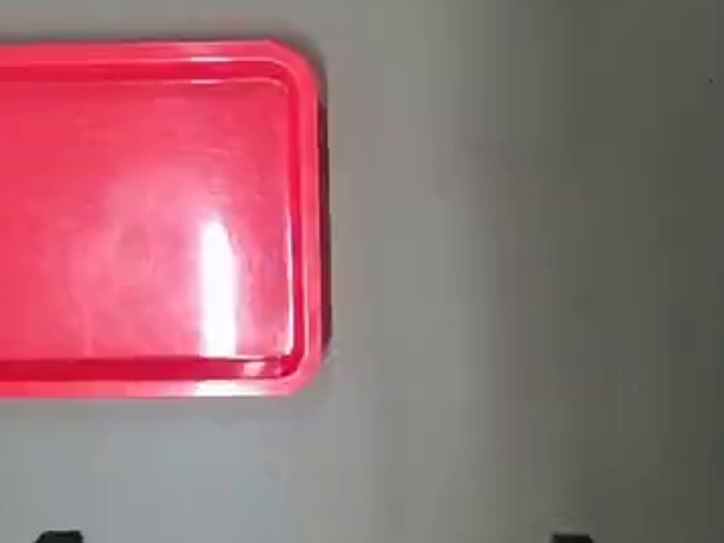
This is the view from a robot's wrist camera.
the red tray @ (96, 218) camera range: 61.9cm
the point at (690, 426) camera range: 63.9cm
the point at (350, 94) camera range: 60.6cm
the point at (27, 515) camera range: 65.6cm
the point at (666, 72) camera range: 60.1cm
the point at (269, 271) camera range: 62.4cm
